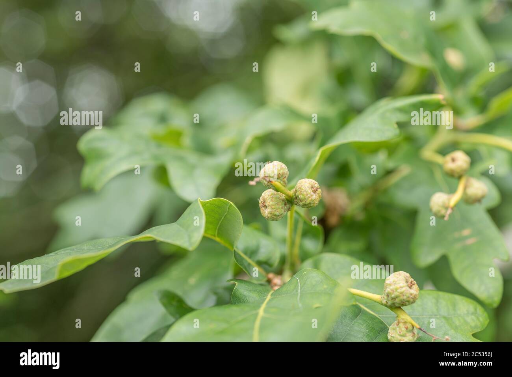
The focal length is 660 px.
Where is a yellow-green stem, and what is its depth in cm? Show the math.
Position in the image: (288, 245)
Edge pixels: (286, 281), (292, 204)
Span in pixels = sqrt((292 - 286)**2 + (281 - 204)**2) = 77 px
Real span ~ 2.3 cm
Depth = focal length * real span / span in pixels = 660 * 2.3 / 77 = 19.7 cm
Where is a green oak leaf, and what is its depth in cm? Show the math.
Position in the image: (268, 314)
Edge pixels: (164, 337), (346, 295)
Span in pixels = sqrt((346 - 164)**2 + (337 - 295)**2) = 187 px
Real span ~ 4.4 cm
Depth = focal length * real span / span in pixels = 660 * 4.4 / 187 = 15.5 cm
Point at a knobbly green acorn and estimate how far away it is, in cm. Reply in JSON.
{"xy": [399, 290], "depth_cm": 16.0}
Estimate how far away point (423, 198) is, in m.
0.227
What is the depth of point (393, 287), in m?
0.161
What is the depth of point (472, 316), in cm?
17.7
